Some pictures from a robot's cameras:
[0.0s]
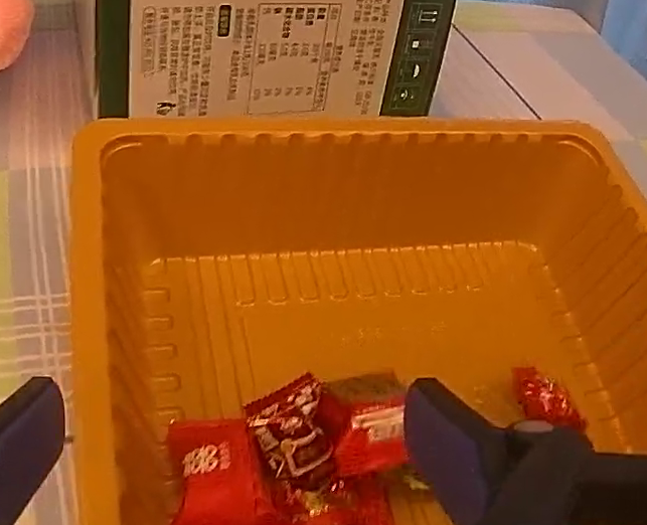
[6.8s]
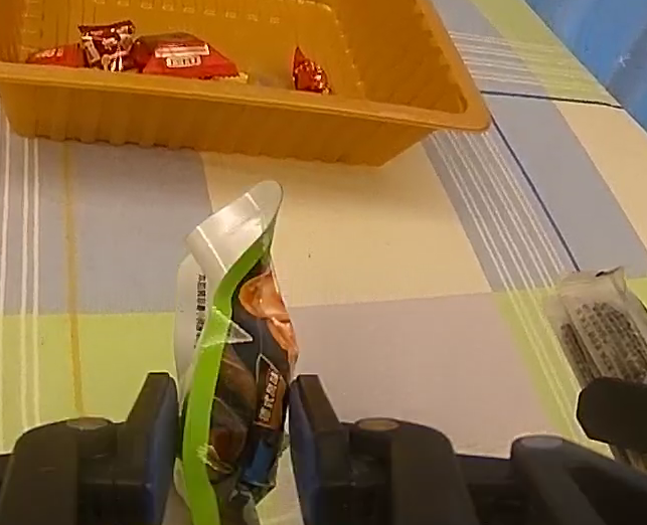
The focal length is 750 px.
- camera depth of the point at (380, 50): 47 cm
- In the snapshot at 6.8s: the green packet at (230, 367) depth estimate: 14 cm
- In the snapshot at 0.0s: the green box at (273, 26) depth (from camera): 38 cm
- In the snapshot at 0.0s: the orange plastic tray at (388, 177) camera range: 36 cm
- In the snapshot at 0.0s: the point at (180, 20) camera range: 36 cm
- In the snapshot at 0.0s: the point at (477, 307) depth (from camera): 38 cm
